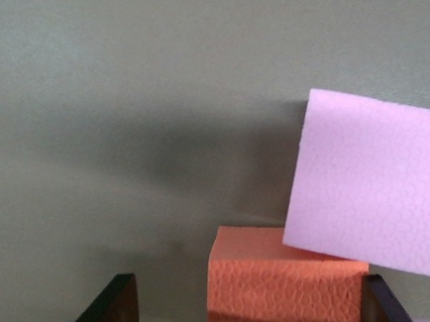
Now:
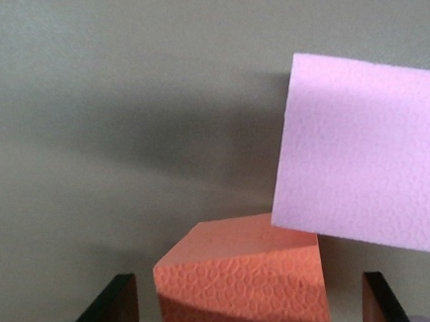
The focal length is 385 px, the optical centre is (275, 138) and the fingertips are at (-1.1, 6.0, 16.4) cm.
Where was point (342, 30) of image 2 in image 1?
[351, 62]
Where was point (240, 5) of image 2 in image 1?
[255, 39]
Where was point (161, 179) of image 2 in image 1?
[171, 192]
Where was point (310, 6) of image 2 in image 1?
[321, 40]
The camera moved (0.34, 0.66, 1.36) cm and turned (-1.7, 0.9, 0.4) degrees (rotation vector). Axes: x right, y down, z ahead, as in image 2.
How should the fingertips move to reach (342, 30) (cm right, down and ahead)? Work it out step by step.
Same point in image 1: (351, 62)
Lens distortion: small
With the camera's turn undone = (351, 62) rotated by (1.7, -0.9, -0.4) degrees = (345, 50)
Shift in y = 50 − 30 = 20 px
Pixels from centre = 50 − 138 = -88 px
Depth = (focal length × move down − pixels from centre × move ahead) / shift = (385 × 0.66 − (-88) × 1.36) / 20 = (254.1 − (-119.68)) / 20 = 373.78 / 20 = 18.7 cm
Right of the camera = (x − centre x) × depth / focal length = (342 − 275) × 18.7 / 385 = 3.3 cm
Down from the camera = (y − centre y) × depth / focal length = (30 − 138) × 18.7 / 385 = -5.2 cm
From the fingertips = (right, down, depth) − fingertips = (3.3, -5.2, 18.7) − (-1.1, 6.0, 16.4) = (4.4, -11.2, 2.3) cm
Between the fingers? no
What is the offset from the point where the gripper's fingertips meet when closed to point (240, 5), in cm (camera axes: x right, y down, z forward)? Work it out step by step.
Same point in image 1: (255, 39)
Lens distortion: small
With the camera's turn undone = (255, 39) rotated by (1.7, -0.9, -0.4) degrees = (248, 27)
Shift in y = 27 − 5 = 22 px
Pixels from centre = 27 − 138 = -111 px
Depth = (focal length × move down − pixels from centre × move ahead) / shift = (385 × 0.66 − (-111) × 1.36) / 22 = (254.1 − (-150.96)) / 22 = 405.06 / 22 = 18.4 cm
Right of the camera = (x − centre x) × depth / focal length = (240 − 275) × 18.4 / 385 = -1.7 cm
Down from the camera = (y − centre y) × depth / focal length = (5 − 138) × 18.4 / 385 = -6.4 cm
From the fingertips = (right, down, depth) − fingertips = (-1.7, -6.4, 18.4) − (-1.1, 6.0, 16.4) = (-0.6, -12.4, 2.0) cm
Between the fingers? no
